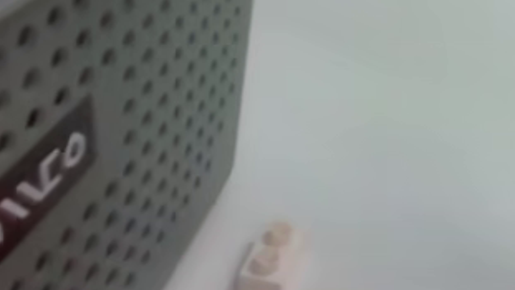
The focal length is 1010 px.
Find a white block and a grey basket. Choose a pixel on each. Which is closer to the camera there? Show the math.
White block: pixel (267, 270), depth ≈ 34.7 cm
Grey basket: pixel (50, 98), depth ≈ 22.1 cm
Comparison: 22.1 < 34.7
Closer: grey basket
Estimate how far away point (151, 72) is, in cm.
26.9
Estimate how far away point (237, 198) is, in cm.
39.2
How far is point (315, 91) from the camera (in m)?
0.464
